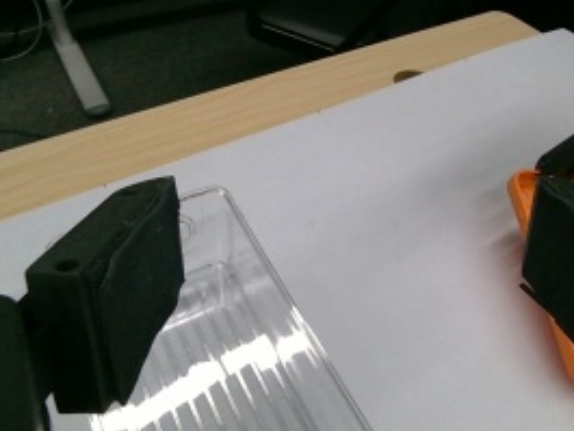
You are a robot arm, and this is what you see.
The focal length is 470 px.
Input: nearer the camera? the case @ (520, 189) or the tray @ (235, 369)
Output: the tray
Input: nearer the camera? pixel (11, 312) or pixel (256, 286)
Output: pixel (11, 312)
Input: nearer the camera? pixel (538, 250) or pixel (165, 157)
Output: pixel (538, 250)
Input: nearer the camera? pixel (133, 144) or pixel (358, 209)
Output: pixel (358, 209)
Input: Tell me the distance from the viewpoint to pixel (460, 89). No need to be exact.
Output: 48 cm
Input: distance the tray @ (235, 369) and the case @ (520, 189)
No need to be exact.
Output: 24 cm
